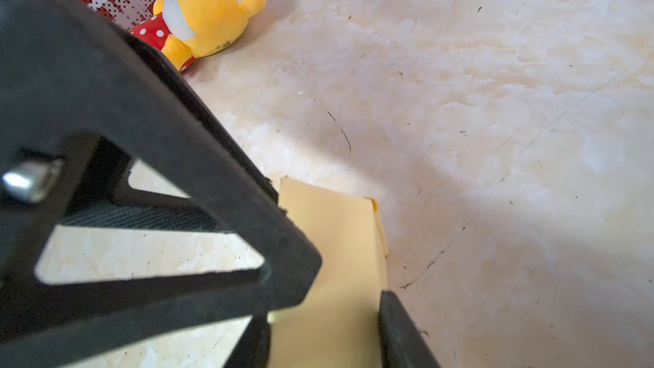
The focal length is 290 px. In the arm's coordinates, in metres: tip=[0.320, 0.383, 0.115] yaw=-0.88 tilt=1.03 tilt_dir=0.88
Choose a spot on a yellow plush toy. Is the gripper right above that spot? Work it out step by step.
Yellow plush toy: at (212, 0)
Spot straight below the gripper: (321, 315)
Error right in the image ≈ -0.133 m
Error up in the image ≈ 0.274 m
Image right, in the arm's axes = (cos(yaw), sin(yaw)) = (cos(-0.88), sin(-0.88)) = (0.637, -0.771)
Image up, in the arm's axes = (-sin(yaw), cos(yaw)) = (0.771, 0.637)
Move = error right * image right + error up * image up = -0.133 * (0.637, -0.771) + 0.274 * (0.771, 0.637) = (0.127, 0.277) m
New position = tip + move = (0.320, 0.383) + (0.127, 0.277) = (0.447, 0.660) m
Distance to move = sqrt(0.127^2 + 0.277^2) = 0.305 m
Lined up (within 0.02 m)? 0.305 >= 0.02, so no
